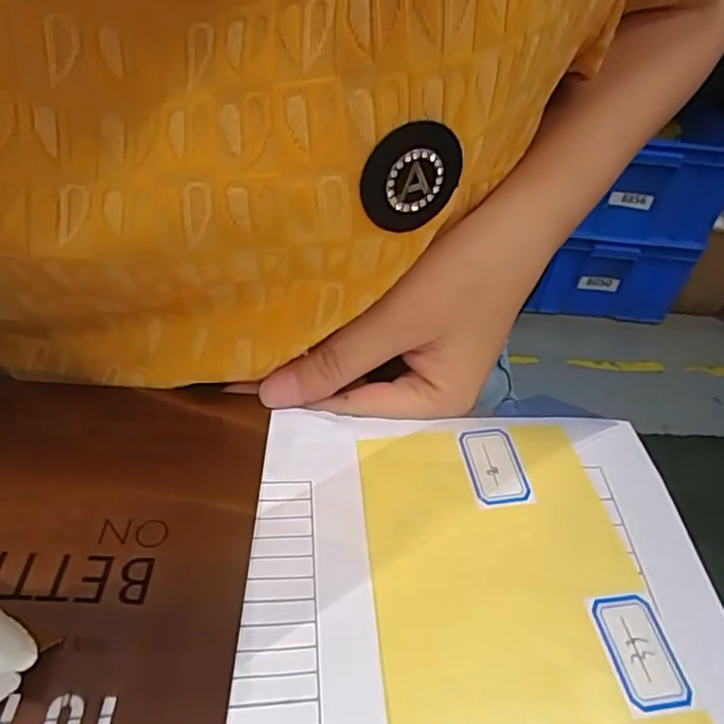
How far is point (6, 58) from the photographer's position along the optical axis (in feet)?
0.57

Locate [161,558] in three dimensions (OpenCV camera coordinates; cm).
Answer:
(-6.0, 5.9, 18.5)

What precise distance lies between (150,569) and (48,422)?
0.08 m

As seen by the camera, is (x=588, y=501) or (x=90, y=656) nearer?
(x=90, y=656)

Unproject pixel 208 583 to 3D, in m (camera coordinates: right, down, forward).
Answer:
(-0.045, 0.065, 0.181)

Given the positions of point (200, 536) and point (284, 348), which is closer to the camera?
point (200, 536)

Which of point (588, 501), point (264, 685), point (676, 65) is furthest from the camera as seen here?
point (676, 65)

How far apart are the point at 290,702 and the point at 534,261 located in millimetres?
176

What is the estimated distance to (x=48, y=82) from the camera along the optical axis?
6.98 inches

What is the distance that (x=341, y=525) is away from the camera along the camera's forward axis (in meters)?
0.20

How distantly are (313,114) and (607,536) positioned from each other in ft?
0.53

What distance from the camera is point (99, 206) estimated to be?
0.621 ft

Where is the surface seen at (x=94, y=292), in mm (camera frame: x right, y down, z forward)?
(-89, -23, 205)

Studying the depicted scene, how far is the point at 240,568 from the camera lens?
0.18m

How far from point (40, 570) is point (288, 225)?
125 millimetres

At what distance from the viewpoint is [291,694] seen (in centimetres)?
16.1

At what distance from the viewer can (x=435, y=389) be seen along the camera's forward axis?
0.23 meters

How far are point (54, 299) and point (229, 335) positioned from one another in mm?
60

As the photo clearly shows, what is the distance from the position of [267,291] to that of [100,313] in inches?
2.51

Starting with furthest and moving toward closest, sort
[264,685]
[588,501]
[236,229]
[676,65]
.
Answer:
[676,65]
[588,501]
[236,229]
[264,685]

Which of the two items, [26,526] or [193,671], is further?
[26,526]

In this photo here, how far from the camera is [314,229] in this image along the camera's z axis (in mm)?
187

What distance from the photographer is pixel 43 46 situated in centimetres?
17.3
